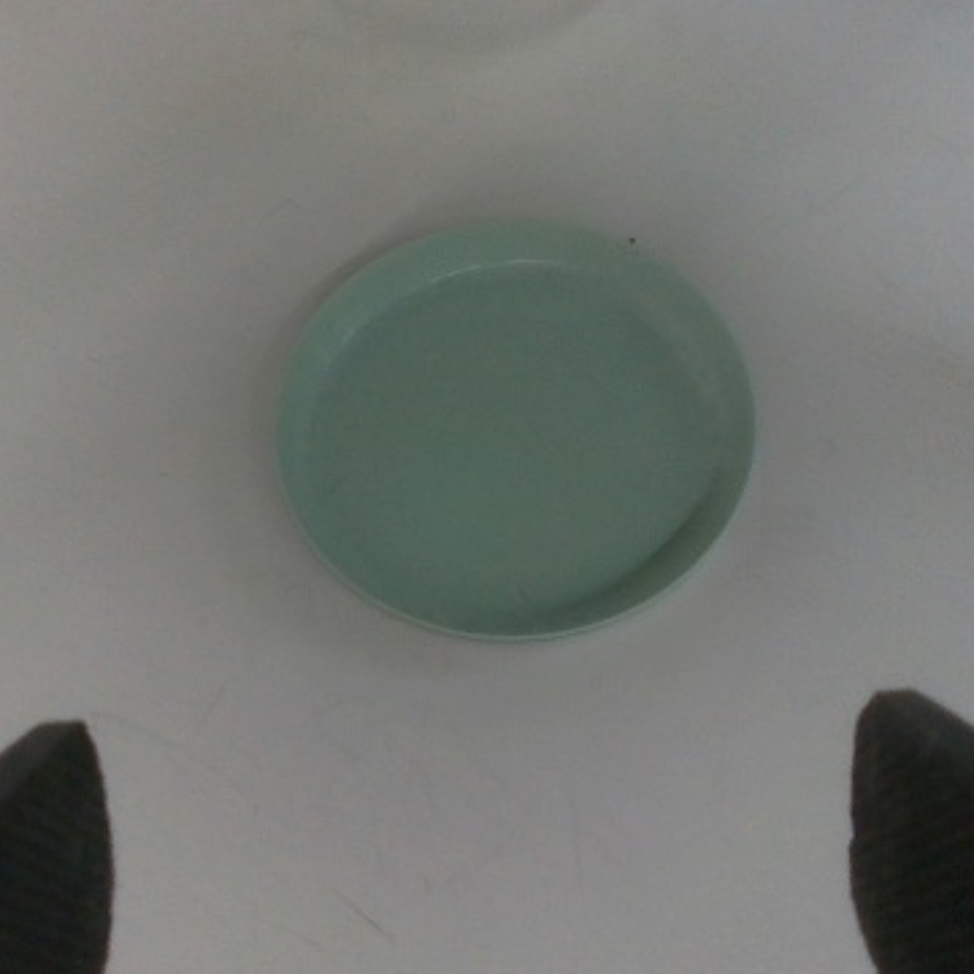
From the image, the width of the green bowl is estimated at 19.2 cm.
The green bowl has a depth from the camera of 50.6 cm.
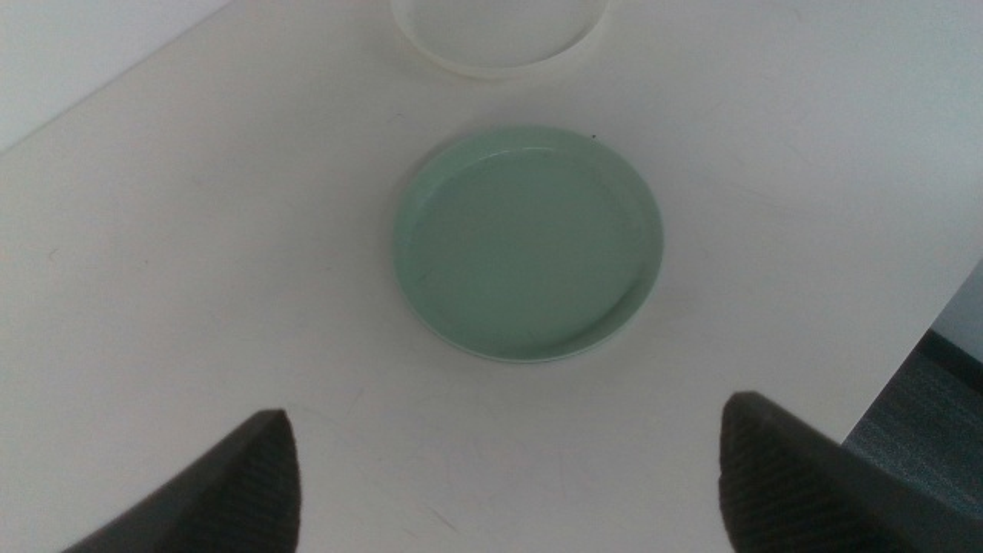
The white bowl @ <495, 34> has a depth from the camera of 62.6 cm.
